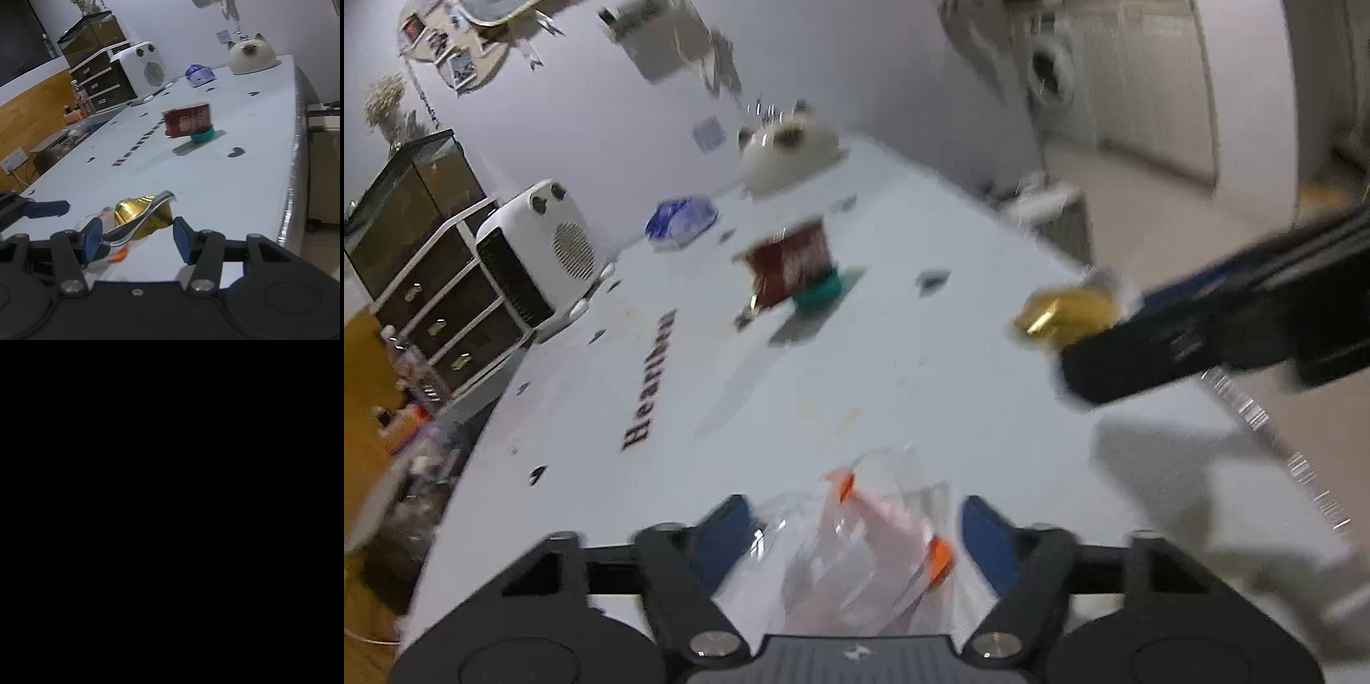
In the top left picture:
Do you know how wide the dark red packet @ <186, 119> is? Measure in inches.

2.0 in.

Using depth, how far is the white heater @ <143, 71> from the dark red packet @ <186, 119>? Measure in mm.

565 mm.

